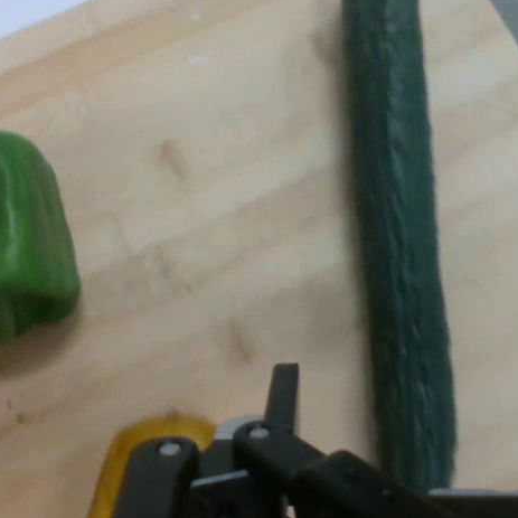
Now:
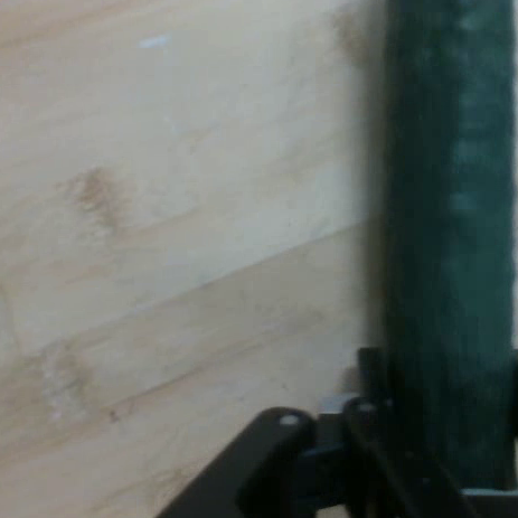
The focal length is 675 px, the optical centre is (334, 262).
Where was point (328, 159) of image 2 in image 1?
[312, 124]
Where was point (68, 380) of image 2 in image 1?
[160, 268]
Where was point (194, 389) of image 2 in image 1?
[237, 269]
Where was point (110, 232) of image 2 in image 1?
[178, 178]
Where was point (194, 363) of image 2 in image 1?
[236, 253]
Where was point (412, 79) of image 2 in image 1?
[356, 65]
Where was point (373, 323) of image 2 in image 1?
[347, 223]
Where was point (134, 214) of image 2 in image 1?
[193, 166]
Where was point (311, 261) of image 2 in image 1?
[306, 187]
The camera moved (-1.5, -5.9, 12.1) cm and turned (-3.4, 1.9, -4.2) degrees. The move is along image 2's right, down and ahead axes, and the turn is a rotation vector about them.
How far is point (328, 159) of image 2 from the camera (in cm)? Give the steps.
Match in image 1: (312, 124)
Lens distortion: small
Without the rotation = (312, 124) rotated by (3.4, -1.9, 4.2) degrees = (301, 79)
Disparity in y = 79 - 159 = -80 px
Pixels from centre = 79 - 262 = -183 px
Depth = (focal length × move down - pixels from centre × move ahead) / disparity = (675 × (-5.9) - (-183) × 12.1) / (-80) = (-3982.5 - (-2214.3)) / (-80) = -1768.2 / (-80) = 22.1 cm
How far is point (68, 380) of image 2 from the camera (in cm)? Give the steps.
Match in image 1: (160, 268)
Lens distortion: small
Without the rotation = (160, 268) rotated by (3.4, -1.9, 4.2) degrees = (137, 214)
Disparity in y = 214 - 380 = -166 px
Pixels from centre = 214 - 262 = -48 px
Depth = (focal length × move down - pixels from centre × move ahead) / disparity = (675 × (-5.9) - (-48) × 12.1) / (-166) = (-3982.5 - (-580.8)) / (-166) = -3401.7 / (-166) = 20.5 cm
